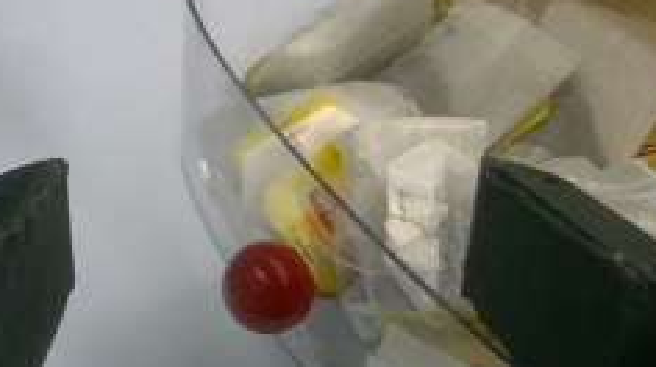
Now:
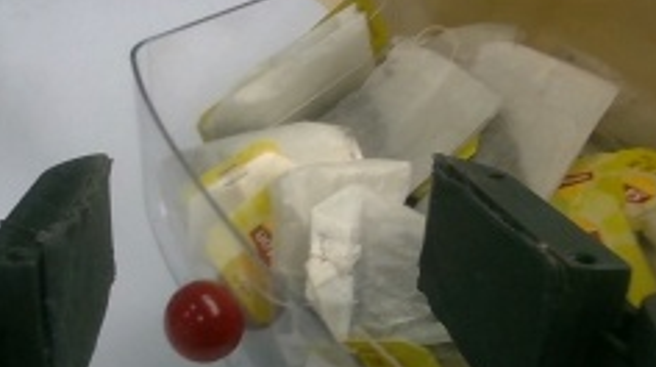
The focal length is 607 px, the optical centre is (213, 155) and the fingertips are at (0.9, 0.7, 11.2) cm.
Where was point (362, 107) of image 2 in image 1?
[420, 66]
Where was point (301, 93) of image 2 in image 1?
[357, 48]
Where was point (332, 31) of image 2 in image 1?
out of view
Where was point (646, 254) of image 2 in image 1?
out of view
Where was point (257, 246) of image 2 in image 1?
[318, 207]
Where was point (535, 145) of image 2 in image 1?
[611, 111]
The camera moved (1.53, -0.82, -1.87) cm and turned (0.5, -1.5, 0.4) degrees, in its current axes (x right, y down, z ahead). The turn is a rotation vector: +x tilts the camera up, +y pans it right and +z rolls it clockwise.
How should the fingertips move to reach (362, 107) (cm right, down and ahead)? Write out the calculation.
In image 1: (420, 66)
Lens distortion: small
With the camera's turn undone = (420, 66) rotated by (-0.5, 1.5, -0.4) degrees = (437, 69)
Disparity in x = 437 − 362 = 75 px
Pixels from centre = 437 − 213 = 224 px
Depth = (focal length × move right − pixels from centre × move ahead) ÷ disparity = (607 × 1.53 − 224 × (-1.87)) ÷ 75 = (928.71 − (-418.88)) ÷ 75 = 1347.59 ÷ 75 = 18.0 cm
Right of the camera = (x − centre x) × depth ÷ focal length = (362 − 213) × 18.0 ÷ 607 = 4.4 cm
Down from the camera = (y − centre y) × depth ÷ focal length = (107 − 155) × 18.0 ÷ 607 = -1.4 cm
Offset = (right, down, depth) − fingertips = (4.4, -1.4, 18.0) − (0.9, 0.7, 11.2) = (3.5, -2.1, 6.8) cm
Between the fingers? no
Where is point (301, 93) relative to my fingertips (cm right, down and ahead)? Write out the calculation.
In image 1: (357, 48)
Lens distortion: small
With the camera's turn undone = (357, 48) rotated by (-0.5, 1.5, -0.4) degrees = (373, 52)
Disparity in x = 373 − 301 = 72 px
Pixels from centre = 373 − 213 = 160 px
Depth = (focal length × move right − pixels from centre × move ahead) ÷ disparity = (607 × 1.53 − 160 × (-1.87)) ÷ 72 = (928.71 − (-299.2)) ÷ 72 = 1227.91 ÷ 72 = 17.1 cm
Right of the camera = (x − centre x) × depth ÷ focal length = (301 − 213) × 17.1 ÷ 607 = 2.5 cm
Down from the camera = (y − centre y) × depth ÷ focal length = (93 − 155) × 17.1 ÷ 607 = -1.7 cm
Offset = (right, down, depth) − fingertips = (2.5, -1.7, 17.1) − (0.9, 0.7, 11.2) = (1.6, -2.4, 5.9) cm
Between the fingers? no
